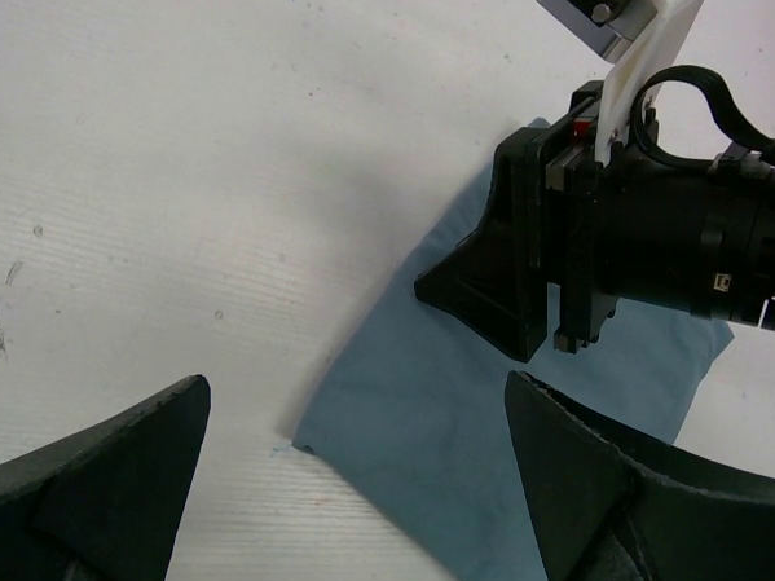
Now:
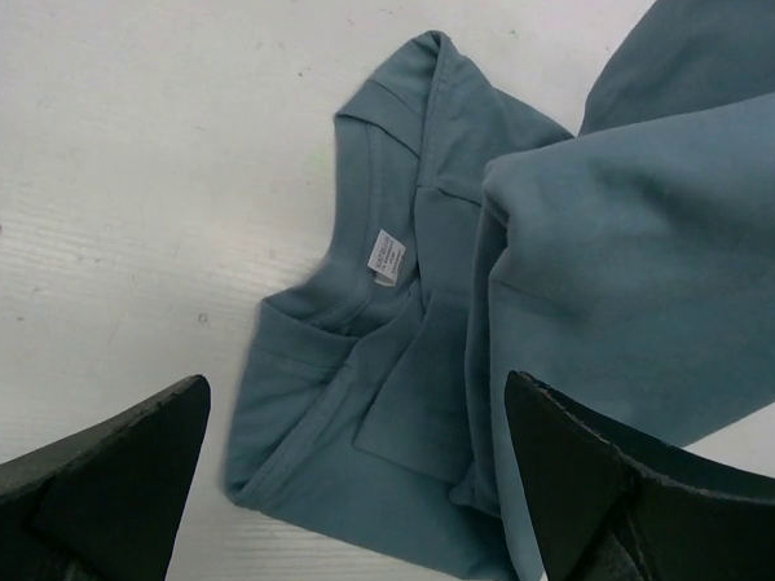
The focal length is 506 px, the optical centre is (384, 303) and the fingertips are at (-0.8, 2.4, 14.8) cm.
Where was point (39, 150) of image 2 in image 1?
[76, 161]
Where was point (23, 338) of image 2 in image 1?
[60, 329]
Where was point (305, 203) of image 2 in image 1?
[313, 213]
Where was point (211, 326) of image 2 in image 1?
[226, 322]
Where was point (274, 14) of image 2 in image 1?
[288, 39]
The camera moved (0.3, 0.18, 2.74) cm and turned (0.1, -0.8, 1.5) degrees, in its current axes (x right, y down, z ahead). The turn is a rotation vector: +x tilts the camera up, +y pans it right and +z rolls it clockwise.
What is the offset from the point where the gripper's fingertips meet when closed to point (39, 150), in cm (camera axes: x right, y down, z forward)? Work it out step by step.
Match in image 1: (76, 161)
Lens distortion: small
Without the rotation = (76, 161) rotated by (-0.1, 0.8, -1.5) degrees = (82, 171)
Parallax in x = 82 - 39 = 43 px
Pixels from centre = 82 - 384 = -302 px
Depth = (focal length * move right - pixels from centre * move ahead) / parallax = (506 * 0.3 - (-302) * 2.74) / 43 = (151.8 - (-827.48)) / 43 = 979.28 / 43 = 22.8 cm
Right of the camera ≈ -15.8 cm
Down from the camera ≈ -7.0 cm
Offset = (right, down, depth) - fingertips = (-15.8, -7.0, 22.8) - (-0.8, 2.4, 14.8) = (-15.0, -9.4, 8.0) cm
Between the fingers? no
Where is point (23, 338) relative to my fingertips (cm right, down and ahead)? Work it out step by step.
Match in image 1: (60, 329)
Lens distortion: small
Without the rotation = (60, 329) rotated by (-0.1, 0.8, -1.5) degrees = (71, 338)
Parallax in x = 71 - 23 = 48 px
Pixels from centre = 71 - 384 = -313 px
Depth = (focal length * move right - pixels from centre * move ahead) / parallax = (506 * 0.3 - (-313) * 2.74) / 48 = (151.8 - (-857.62)) / 48 = 1009.42 / 48 = 21.0 cm
Right of the camera ≈ -15.2 cm
Down from the camera ≈ 1.5 cm
Offset = (right, down, depth) - fingertips = (-15.2, 1.5, 21.0) - (-0.8, 2.4, 14.8) = (-14.4, -0.9, 6.2) cm
Between the fingers? no
